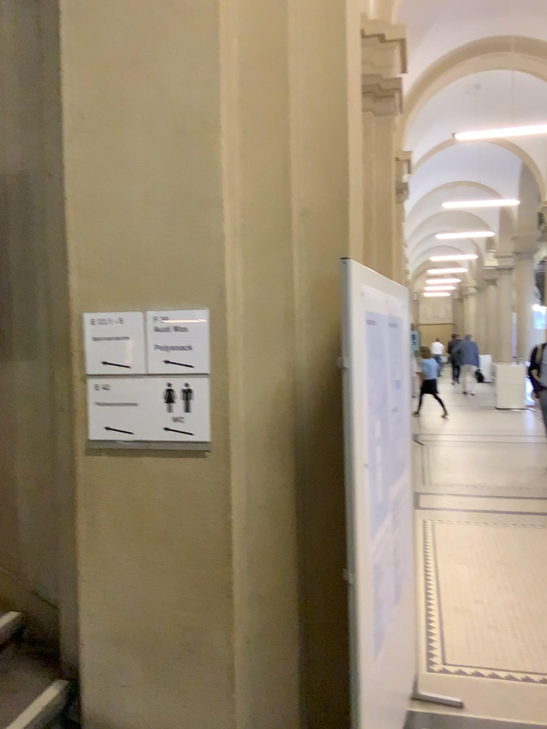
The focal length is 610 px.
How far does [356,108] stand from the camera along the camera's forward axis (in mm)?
2203

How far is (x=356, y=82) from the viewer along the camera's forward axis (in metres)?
2.21

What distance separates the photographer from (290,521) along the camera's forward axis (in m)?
2.10

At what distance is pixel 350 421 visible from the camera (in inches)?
67.1

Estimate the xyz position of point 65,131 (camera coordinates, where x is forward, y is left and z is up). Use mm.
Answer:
(2004, 692, 766)

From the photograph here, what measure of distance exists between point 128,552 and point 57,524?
1.80 ft

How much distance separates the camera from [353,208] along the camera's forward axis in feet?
7.23

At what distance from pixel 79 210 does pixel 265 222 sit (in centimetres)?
61

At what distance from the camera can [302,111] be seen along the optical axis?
215 centimetres

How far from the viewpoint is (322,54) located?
7.04 ft

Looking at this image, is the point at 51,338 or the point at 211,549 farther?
the point at 51,338

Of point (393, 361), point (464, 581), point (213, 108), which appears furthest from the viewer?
point (464, 581)

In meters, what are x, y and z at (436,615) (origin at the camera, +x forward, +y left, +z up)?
(3.73, -0.99, -1.56)

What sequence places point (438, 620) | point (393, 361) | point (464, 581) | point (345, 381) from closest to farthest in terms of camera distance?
point (345, 381) → point (393, 361) → point (438, 620) → point (464, 581)

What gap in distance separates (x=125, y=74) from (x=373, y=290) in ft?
3.52

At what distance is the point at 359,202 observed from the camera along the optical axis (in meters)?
2.28

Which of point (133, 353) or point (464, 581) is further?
point (464, 581)

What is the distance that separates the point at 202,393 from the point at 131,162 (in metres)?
0.78

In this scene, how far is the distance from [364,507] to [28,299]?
1.57m

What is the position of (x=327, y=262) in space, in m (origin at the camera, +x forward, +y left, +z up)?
(2.16, -0.19, 0.36)

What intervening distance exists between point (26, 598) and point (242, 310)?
156cm

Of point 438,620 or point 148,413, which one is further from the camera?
point 438,620

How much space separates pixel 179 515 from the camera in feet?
6.45
